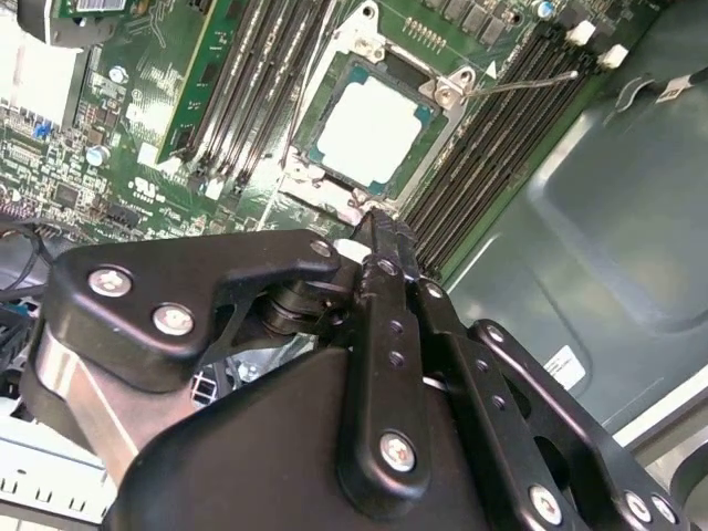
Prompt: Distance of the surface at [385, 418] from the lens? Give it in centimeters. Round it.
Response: Looks like 7 cm.

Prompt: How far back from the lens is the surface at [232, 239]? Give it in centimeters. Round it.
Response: It's about 10 cm away.

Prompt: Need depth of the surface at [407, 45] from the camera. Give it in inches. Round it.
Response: It's roughly 8 in from the lens.

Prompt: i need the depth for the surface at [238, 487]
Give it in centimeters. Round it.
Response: I'd say 5 cm.

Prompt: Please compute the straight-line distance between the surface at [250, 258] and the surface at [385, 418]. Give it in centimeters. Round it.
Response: About 5 cm apart.

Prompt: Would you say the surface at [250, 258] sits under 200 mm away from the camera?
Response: Yep.

